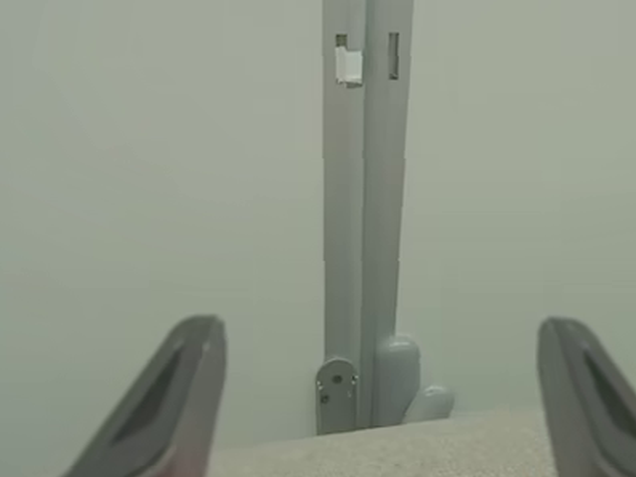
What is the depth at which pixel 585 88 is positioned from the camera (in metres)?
0.635

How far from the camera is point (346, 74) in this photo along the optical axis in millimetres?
580

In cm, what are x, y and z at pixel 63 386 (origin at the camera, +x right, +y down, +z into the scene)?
(-19.5, 11.5, 60.7)

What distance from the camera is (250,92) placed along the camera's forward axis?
56.3 centimetres

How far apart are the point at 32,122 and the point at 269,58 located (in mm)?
165

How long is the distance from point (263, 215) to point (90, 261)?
0.428 feet

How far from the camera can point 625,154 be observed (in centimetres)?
66.4

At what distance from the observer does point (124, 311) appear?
23.52 inches

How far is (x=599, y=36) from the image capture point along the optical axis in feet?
2.039

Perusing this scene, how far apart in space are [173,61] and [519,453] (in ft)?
1.153

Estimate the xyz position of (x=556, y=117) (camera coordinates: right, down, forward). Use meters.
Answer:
(0.196, -0.099, 0.639)

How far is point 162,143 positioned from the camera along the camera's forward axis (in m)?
0.561

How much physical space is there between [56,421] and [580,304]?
0.463 meters

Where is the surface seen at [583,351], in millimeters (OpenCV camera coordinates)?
(34, 14, 96)

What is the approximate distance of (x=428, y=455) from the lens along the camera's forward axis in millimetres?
334

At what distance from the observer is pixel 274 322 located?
0.631 meters
